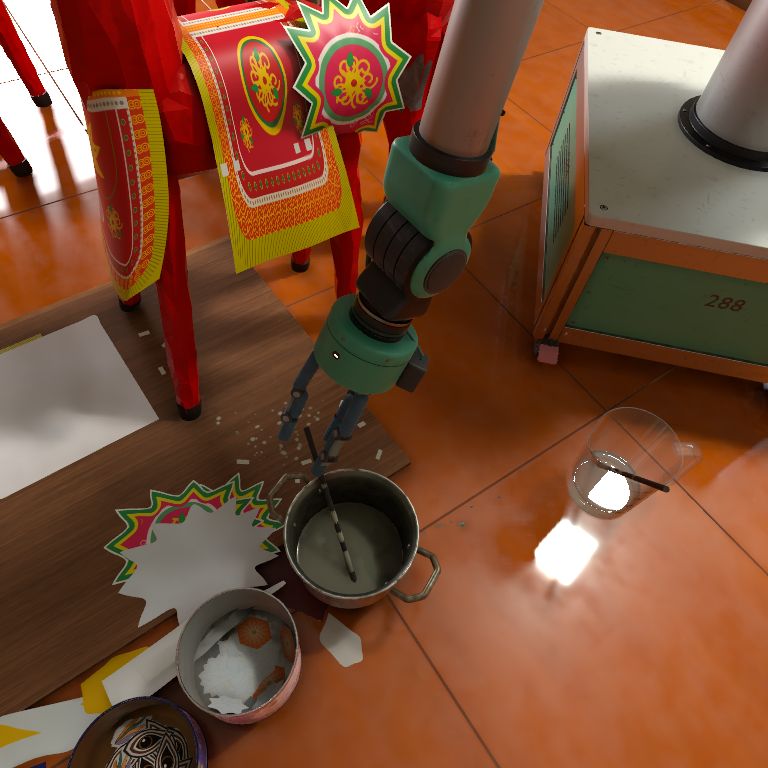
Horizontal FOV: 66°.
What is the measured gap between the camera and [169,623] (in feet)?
2.48

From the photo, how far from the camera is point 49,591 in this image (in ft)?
2.49

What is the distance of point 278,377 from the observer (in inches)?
38.31

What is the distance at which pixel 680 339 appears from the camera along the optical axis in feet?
3.08

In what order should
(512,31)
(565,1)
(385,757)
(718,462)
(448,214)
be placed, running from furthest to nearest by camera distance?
(565,1) → (718,462) → (385,757) → (448,214) → (512,31)

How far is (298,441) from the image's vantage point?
0.91 meters

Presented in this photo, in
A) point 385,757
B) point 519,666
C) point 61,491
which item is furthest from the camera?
point 61,491

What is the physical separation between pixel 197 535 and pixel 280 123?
21.43 inches

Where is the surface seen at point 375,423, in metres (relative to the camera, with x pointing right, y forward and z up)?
(-0.014, 0.938, -0.063)

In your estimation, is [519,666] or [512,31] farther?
[519,666]

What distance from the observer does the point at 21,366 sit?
94.7 cm

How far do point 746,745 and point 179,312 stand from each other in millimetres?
904

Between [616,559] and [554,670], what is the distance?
0.613 feet

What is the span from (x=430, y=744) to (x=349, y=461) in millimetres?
382

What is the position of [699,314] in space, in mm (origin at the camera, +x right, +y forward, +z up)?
(475, 890, 105)

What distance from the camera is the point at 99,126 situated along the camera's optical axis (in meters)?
0.61

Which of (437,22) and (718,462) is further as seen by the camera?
(718,462)

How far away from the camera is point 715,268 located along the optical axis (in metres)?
0.81

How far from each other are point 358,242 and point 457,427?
0.33m

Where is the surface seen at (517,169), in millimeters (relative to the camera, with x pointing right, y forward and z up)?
(306, 1355, 492)

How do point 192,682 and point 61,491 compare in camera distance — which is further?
point 61,491

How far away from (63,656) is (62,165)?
99.0 cm

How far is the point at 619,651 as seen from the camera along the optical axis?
780 mm
